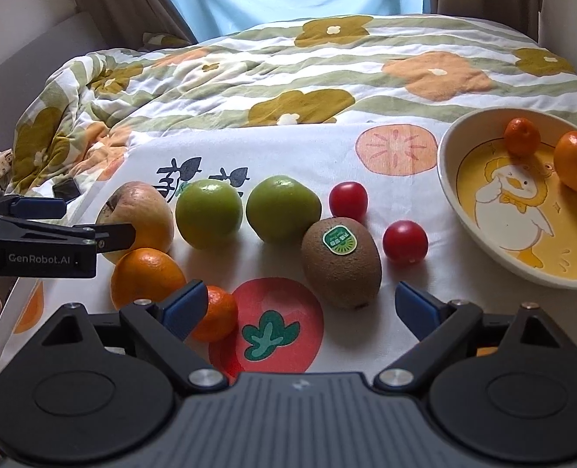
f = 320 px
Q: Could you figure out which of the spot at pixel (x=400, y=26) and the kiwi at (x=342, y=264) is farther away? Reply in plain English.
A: I think the spot at pixel (x=400, y=26).
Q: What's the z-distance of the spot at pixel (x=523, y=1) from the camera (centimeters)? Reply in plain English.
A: I'd estimate 83.1cm.
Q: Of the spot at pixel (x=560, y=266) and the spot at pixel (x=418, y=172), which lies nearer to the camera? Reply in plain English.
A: It's the spot at pixel (x=560, y=266).
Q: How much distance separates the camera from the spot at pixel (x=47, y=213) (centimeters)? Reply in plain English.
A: Estimated at 22.7cm.
